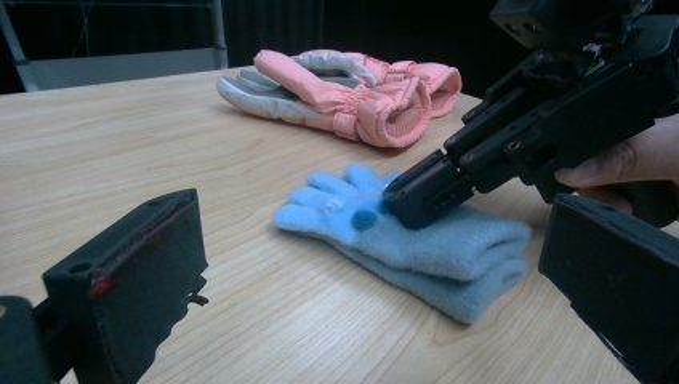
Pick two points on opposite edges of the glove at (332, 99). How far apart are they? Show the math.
Physical span ≈ 21.4 cm
Edges: (219, 79), (427, 117)
Span in the image = √((427 − 219)² + (117 − 79)²) = 211 px
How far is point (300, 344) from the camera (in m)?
0.145
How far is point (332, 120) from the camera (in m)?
0.314
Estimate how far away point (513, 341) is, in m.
0.153
